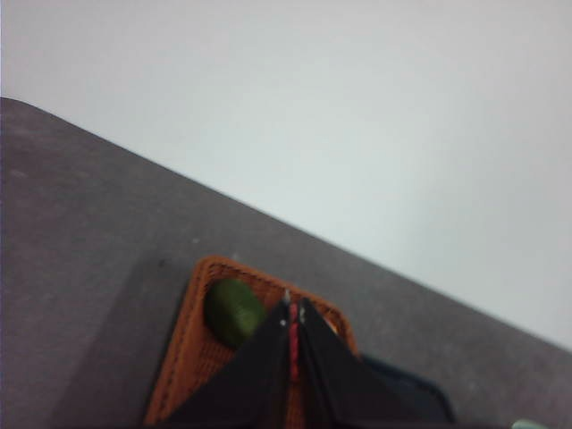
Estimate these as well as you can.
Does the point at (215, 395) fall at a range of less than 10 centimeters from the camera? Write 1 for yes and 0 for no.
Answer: 1
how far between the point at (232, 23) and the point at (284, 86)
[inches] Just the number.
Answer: 4.9
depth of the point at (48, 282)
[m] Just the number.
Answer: 0.404
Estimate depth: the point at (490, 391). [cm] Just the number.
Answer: 66.1
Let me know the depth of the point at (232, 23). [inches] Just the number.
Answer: 25.4
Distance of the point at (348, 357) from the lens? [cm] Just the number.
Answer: 9.0
